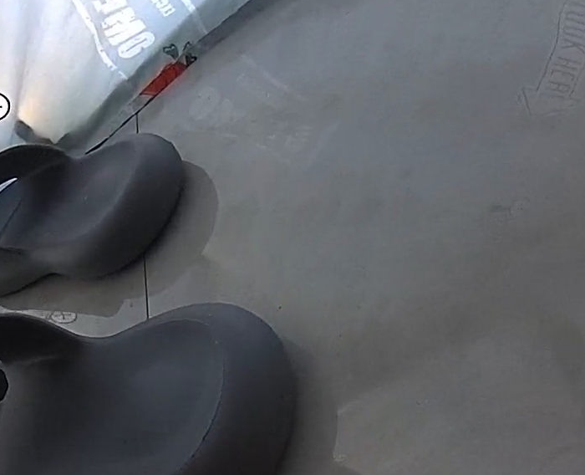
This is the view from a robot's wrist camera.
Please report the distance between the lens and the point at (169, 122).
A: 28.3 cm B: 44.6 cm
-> B
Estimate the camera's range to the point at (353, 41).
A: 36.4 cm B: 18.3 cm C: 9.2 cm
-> A
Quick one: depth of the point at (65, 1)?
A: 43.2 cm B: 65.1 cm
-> A
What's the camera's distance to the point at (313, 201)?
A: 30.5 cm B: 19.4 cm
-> A
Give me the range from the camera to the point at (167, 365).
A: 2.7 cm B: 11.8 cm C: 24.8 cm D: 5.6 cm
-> C
